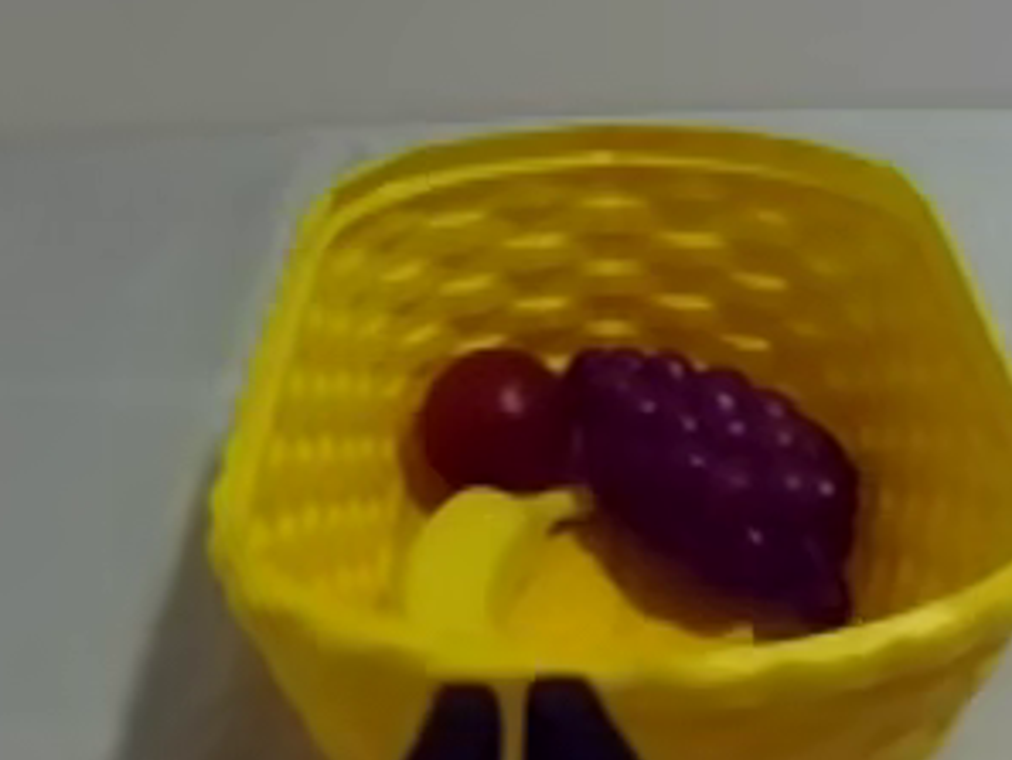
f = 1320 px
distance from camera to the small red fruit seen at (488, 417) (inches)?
16.0 in
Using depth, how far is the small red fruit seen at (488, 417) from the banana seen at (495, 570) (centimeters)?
5.6 cm
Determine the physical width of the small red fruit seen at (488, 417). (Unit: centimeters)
4.6 cm
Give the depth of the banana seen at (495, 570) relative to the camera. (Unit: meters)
0.372 m
